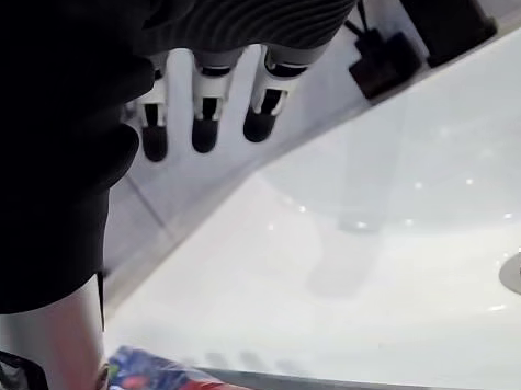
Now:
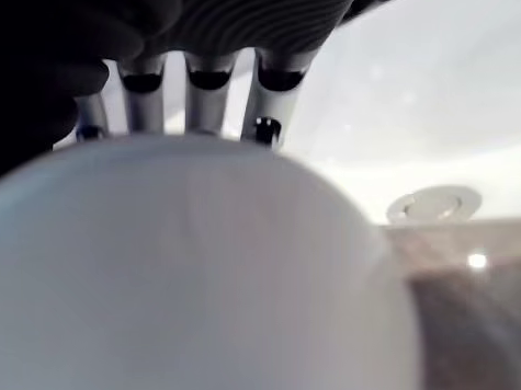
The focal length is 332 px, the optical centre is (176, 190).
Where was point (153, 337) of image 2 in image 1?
out of view
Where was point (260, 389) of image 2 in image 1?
out of view
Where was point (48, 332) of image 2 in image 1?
out of view
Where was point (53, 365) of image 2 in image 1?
out of view
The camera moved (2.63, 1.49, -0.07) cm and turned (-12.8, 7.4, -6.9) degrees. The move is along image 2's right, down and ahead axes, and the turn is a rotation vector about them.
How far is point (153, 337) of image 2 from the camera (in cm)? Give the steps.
Same point in image 1: out of view, so can't triangulate
Depth ≈ 6.3 cm
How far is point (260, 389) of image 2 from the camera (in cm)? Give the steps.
Same point in image 1: out of view, so can't triangulate
Depth ≈ 6.8 cm
